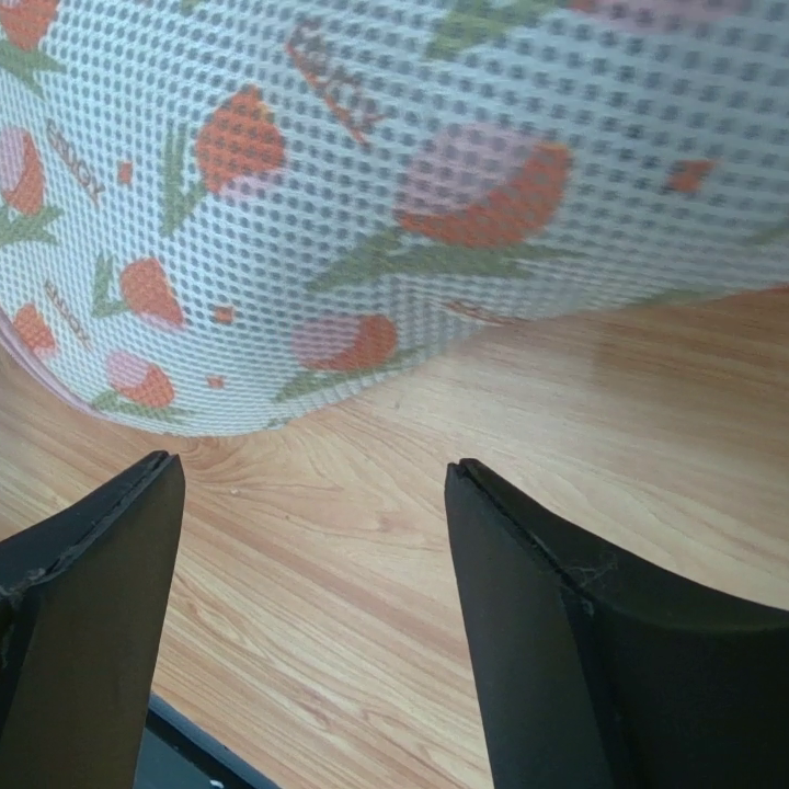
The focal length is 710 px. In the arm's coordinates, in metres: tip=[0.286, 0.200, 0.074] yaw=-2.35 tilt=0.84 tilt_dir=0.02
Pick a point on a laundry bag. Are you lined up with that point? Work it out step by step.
Laundry bag: at (410, 164)
Going straight down, the gripper lands at: (449, 396)
Gap right in the picture: about 0.023 m (as if seen from straight overhead; perspective puts the point's pixel left of the landing spot)
Gap up in the picture: about 0.062 m
Picture right, in the arm's axes = (cos(yaw), sin(yaw)) = (cos(-2.35), sin(-2.35)) = (-0.703, -0.711)
Picture up, in the arm's axes = (-sin(yaw), cos(yaw)) = (0.711, -0.703)
Move = gap right * picture right + gap up * picture up = 0.023 * (-0.703, -0.711) + 0.062 * (0.711, -0.703) = (0.028, -0.060) m
New position = tip + move = (0.286, 0.200) + (0.028, -0.060) = (0.314, 0.140) m
Distance to move = sqrt(0.028^2 + (-0.060)^2) = 0.066 m
Lined up (within 0.02 m)? 0.066 >= 0.02, so no
